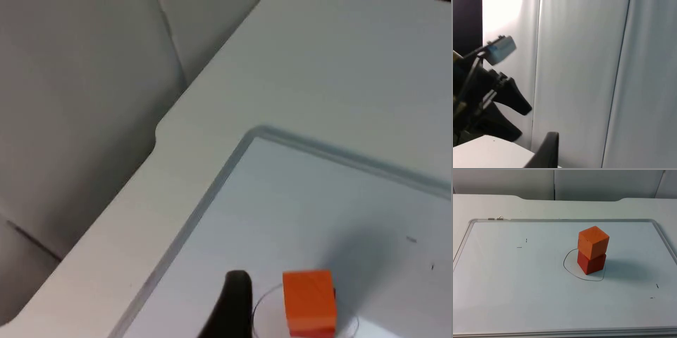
[request] How much is the distance from the grey partition wall @ [593, 70] to the surface at [636, 24] in m?
[reply] approximately 0.215 m
[request] How far does the surface at [586, 112] sit from the surface at [463, 13] in m?
[reply] approximately 2.226 m
[request] the depth at the grey partition wall @ [593, 70] in m?
[reply] approximately 0.798 m
[request] I'm checking: the surface at [586, 112] further than 0.4 m from the camera? Write 1 for yes and 0 for no.
[reply] 1
